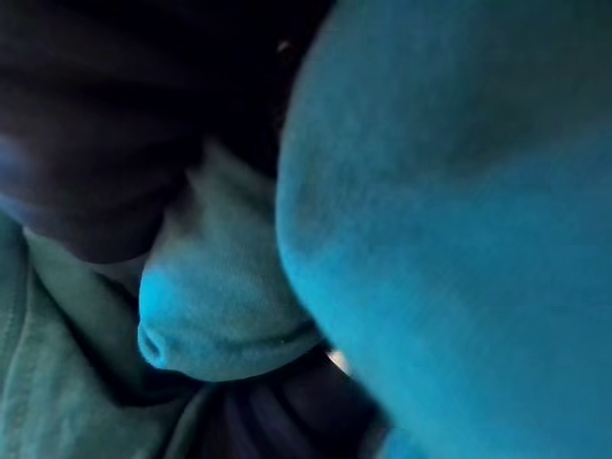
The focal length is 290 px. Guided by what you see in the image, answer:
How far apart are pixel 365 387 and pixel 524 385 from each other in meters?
0.027

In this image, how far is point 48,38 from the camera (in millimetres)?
42

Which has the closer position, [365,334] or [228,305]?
[365,334]

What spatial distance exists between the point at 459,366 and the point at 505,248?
0.024 m

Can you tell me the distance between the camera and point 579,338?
28 millimetres

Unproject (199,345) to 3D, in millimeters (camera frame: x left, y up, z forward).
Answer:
(23, -25, 68)

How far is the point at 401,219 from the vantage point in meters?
0.060

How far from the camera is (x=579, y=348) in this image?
0.028 metres

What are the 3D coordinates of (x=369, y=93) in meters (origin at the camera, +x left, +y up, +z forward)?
(-0.019, 0.038, 0.075)

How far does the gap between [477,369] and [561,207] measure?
0.028 metres

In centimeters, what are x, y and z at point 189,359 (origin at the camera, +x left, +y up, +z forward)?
(2.6, -2.8, 6.9)

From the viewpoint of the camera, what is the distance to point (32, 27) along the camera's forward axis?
41 millimetres

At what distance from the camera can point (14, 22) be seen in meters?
0.068

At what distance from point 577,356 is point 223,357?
6.3 cm

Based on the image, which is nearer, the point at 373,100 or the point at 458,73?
the point at 458,73

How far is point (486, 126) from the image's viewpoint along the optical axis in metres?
0.040

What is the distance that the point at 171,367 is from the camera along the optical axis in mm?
70

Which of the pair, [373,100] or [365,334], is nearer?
[365,334]

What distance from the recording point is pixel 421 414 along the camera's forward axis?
0.046m
